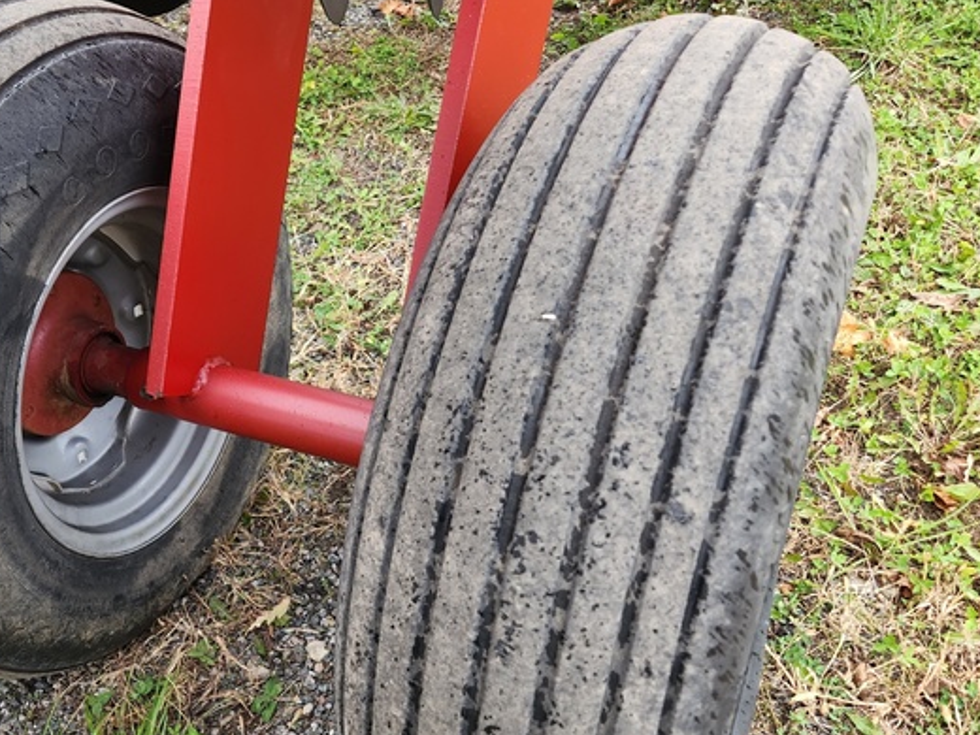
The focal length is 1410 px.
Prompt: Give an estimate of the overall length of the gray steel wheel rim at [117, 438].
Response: About 0.39m

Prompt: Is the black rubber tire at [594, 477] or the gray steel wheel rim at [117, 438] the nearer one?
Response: The black rubber tire

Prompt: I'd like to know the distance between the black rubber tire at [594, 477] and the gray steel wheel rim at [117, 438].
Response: About 0.73m

